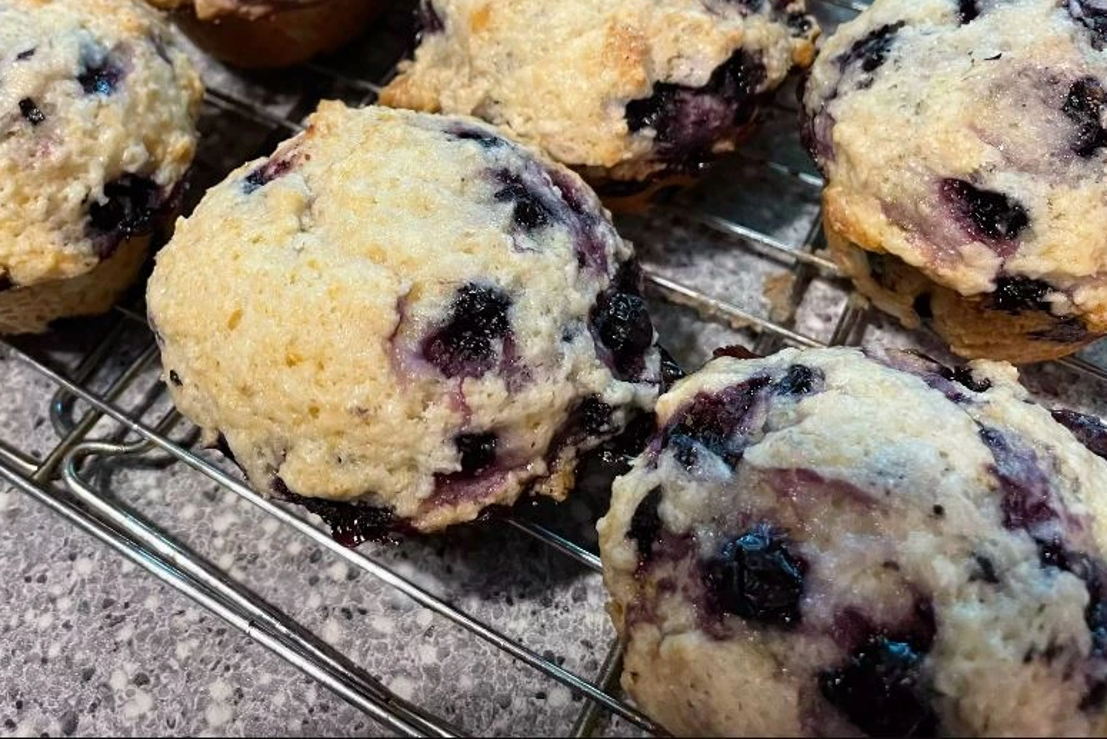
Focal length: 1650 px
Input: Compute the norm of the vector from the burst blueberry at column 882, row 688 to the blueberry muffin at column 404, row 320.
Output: 0.081 m
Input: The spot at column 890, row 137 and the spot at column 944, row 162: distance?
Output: Just about 0.010 m.
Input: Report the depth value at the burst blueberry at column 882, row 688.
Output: Looks like 0.212 m.
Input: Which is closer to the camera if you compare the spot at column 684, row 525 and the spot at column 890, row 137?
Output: The spot at column 684, row 525 is closer to the camera.
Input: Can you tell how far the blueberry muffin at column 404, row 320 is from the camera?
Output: Estimated at 0.242 m.
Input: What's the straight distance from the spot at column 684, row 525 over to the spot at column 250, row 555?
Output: 0.081 m
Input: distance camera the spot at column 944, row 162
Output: It's 0.261 m away.
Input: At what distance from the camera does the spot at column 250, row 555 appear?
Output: 0.277 m from the camera.
